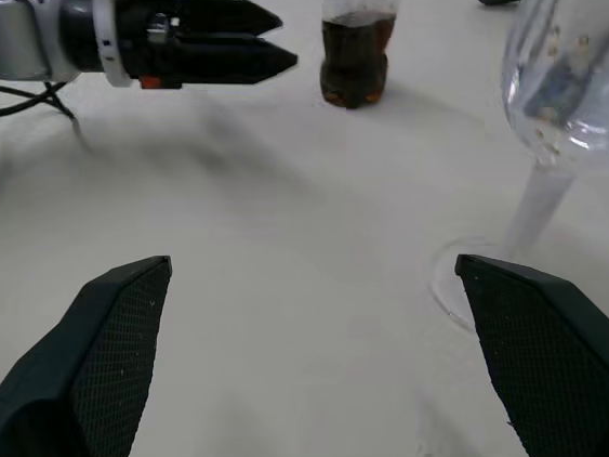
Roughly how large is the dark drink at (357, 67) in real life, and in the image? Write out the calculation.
Real size: about 8.0 cm
Opposite edges: (355, 108), (360, 13)
Size in the image = sqrt((360 - 355)^2 + (108 - 13)^2) = 95 px
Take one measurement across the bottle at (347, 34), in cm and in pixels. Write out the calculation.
Real size: about 5.7 cm
Opposite edges: (323, 32), (389, 40)
Size in the image = sqrt((389 - 323)^2 + (40 - 32)^2) = 66 px
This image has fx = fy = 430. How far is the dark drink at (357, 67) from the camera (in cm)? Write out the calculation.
Distance from the camera = focal length * real size / size in the image = 430 * 8.0 / 95 = 36.2 cm
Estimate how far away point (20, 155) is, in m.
0.352
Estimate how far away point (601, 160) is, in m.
0.137
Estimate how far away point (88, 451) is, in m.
0.060
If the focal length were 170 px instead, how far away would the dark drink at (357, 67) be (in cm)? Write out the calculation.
Distance from the camera = focal length * real size / size in the image = 170 * 8.0 / 95 = 14.3 cm
